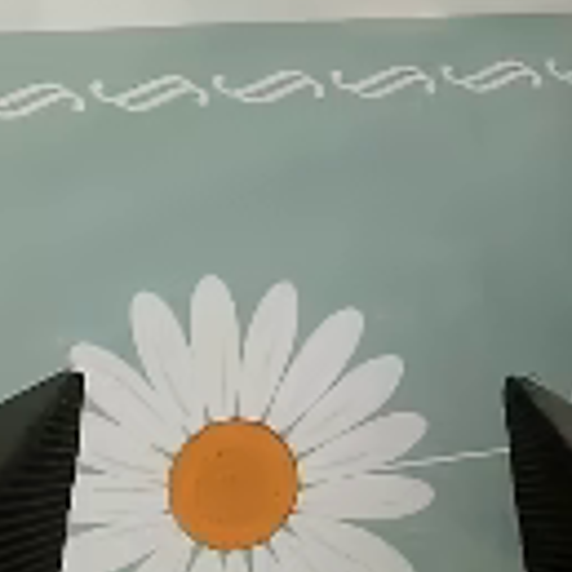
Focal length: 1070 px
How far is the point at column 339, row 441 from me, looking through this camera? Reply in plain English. The distance from the camera to the point at column 339, row 441 is 317 mm.
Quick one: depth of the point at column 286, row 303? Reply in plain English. From where the picture was taken, the point at column 286, row 303 is about 312 mm away.
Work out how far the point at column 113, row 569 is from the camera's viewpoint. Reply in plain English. From the viewpoint of this photo, the point at column 113, row 569 is 304 mm away.
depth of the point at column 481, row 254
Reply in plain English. In this image, the depth of the point at column 481, row 254 is roughly 326 mm.
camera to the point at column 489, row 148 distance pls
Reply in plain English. The range from the camera to the point at column 489, row 148 is 325 mm.
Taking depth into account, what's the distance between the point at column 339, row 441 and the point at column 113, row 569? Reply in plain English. The Euclidean distance from the point at column 339, row 441 to the point at column 113, row 569 measures 74 mm.
